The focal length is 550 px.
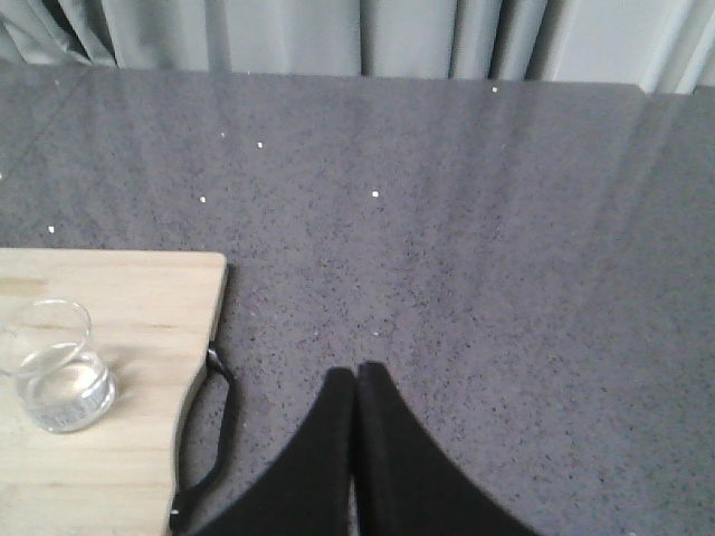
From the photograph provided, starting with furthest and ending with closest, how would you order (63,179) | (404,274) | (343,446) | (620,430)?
(63,179) > (404,274) > (620,430) > (343,446)

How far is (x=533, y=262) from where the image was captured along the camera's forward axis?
446 mm

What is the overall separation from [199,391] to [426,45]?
49.6cm

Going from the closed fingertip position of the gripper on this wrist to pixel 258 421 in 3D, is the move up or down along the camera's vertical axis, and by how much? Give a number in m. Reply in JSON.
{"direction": "down", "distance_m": 0.068}

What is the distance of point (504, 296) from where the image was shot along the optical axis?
418mm

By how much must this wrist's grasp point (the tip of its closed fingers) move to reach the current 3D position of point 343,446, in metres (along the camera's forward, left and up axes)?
(-0.030, 0.004, 0.002)

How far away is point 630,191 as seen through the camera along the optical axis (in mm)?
526

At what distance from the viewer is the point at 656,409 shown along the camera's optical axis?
0.35 meters

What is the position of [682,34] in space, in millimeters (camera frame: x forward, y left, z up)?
(645, -375, 260)

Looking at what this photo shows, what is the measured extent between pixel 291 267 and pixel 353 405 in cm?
33.7

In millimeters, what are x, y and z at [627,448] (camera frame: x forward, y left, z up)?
(332, -160, -116)

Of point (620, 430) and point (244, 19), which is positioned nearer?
point (620, 430)

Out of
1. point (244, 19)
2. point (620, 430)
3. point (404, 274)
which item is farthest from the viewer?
point (244, 19)

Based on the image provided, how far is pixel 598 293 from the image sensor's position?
1.396 ft

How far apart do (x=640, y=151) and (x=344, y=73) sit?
0.35m

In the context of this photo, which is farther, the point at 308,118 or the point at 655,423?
the point at 308,118

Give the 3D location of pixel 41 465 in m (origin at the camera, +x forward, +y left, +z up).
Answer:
(0.288, 0.167, -0.109)

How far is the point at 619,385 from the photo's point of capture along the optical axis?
36.4 centimetres

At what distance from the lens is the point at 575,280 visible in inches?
17.07

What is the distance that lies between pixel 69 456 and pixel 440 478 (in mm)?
285

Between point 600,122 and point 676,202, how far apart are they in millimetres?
147

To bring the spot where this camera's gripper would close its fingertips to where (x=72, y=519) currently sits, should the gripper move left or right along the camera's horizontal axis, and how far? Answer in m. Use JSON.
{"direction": "left", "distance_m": 0.142}

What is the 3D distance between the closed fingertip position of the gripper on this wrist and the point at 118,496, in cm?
22.2

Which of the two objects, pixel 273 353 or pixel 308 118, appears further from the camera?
pixel 308 118

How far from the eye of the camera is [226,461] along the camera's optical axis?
1.026ft

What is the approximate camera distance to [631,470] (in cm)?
32.2

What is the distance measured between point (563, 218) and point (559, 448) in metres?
0.23
